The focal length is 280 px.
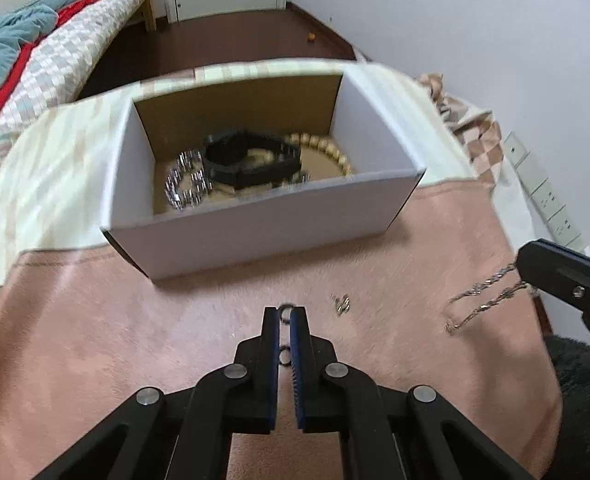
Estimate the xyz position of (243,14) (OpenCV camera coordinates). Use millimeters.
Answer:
(-372, -1730, 1628)

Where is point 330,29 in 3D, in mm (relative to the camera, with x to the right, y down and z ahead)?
(231, -1253, 1341)

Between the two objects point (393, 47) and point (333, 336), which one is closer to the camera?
point (333, 336)

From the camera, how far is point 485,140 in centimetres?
59.4

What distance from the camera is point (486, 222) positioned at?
0.23m

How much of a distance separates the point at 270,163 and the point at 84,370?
7.92 inches

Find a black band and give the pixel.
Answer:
(248, 158)

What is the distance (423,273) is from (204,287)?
0.524 ft

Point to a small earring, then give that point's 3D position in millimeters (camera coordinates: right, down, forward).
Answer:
(342, 304), at (32, 42, 182)

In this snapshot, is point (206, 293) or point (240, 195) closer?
point (206, 293)

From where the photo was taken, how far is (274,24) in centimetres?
151.2

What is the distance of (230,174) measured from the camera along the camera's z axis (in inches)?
7.66

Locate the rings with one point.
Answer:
(286,307)

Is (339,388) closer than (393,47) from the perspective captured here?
Yes

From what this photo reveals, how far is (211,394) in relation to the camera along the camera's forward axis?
0.220 feet

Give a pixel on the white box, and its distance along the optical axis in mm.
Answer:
(262, 232), 161 mm

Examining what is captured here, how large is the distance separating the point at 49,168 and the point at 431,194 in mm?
390

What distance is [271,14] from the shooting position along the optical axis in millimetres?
1643

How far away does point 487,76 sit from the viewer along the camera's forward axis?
0.60 metres

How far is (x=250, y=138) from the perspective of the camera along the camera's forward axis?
0.22m

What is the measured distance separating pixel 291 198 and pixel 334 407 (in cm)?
9.8
